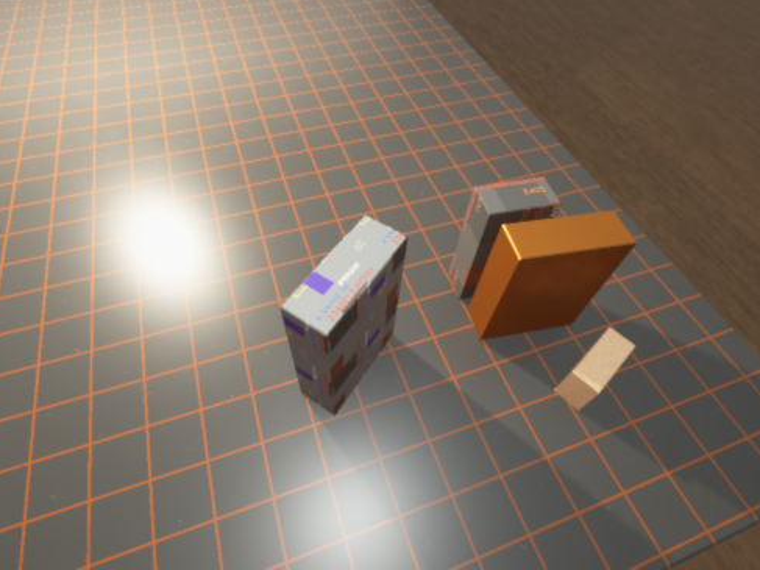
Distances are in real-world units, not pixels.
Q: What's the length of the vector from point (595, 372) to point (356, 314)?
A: 179 mm
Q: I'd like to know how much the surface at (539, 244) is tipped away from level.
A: 0°
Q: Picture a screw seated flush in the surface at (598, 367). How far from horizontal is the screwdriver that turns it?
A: 90°
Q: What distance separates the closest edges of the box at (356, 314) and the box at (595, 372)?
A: 128 mm
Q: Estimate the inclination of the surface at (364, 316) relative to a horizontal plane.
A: 90°
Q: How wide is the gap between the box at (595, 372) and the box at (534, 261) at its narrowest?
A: 23 mm
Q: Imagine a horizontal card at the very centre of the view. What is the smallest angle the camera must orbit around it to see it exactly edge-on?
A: 55°
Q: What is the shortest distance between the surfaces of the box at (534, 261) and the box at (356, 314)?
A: 67 mm
